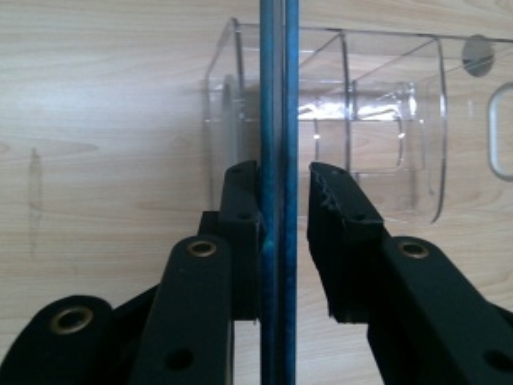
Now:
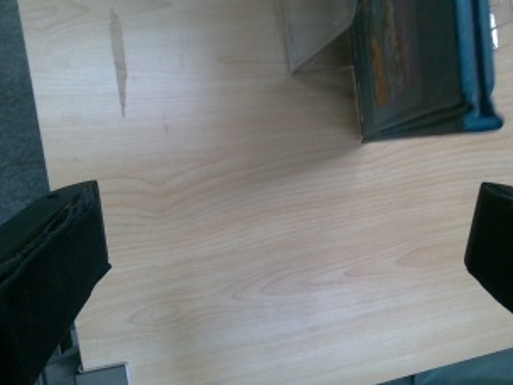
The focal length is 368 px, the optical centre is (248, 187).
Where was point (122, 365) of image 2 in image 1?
out of view
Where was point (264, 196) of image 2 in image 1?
hidden
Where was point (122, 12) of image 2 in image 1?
[44, 153]
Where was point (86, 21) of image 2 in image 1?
[5, 159]
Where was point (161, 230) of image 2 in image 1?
hidden
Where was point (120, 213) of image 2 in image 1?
hidden
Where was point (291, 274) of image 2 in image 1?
out of view
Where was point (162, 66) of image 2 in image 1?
[79, 209]
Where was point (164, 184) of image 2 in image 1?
hidden
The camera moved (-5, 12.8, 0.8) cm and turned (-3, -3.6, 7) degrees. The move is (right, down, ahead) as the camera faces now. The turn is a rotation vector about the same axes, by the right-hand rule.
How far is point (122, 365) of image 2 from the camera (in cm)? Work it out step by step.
Match in image 1: out of view, so can't triangulate
Estimated depth ≈ 33.4 cm
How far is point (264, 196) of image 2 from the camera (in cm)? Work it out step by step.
Match in image 1: hidden, so can't triangulate
Estimated depth ≈ 35.4 cm
